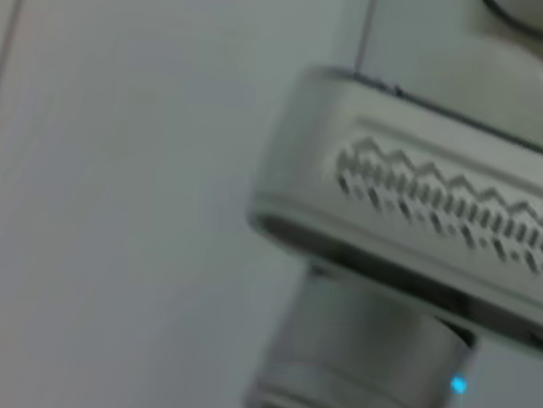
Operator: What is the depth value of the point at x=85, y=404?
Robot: 74.5 cm
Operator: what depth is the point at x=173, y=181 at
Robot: 79.1 cm
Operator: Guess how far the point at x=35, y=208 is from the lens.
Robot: 68.2 cm
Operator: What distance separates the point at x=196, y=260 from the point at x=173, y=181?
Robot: 6.3 cm
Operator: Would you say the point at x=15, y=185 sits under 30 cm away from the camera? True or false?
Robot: false
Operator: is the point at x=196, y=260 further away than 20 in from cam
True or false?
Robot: true
